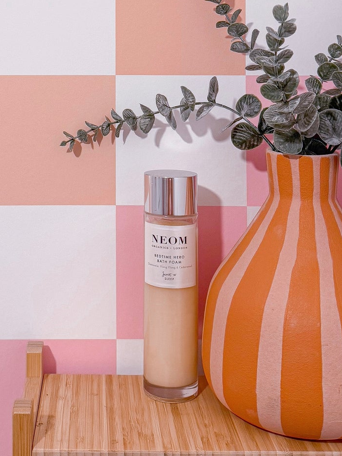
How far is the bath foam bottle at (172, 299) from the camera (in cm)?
69.2
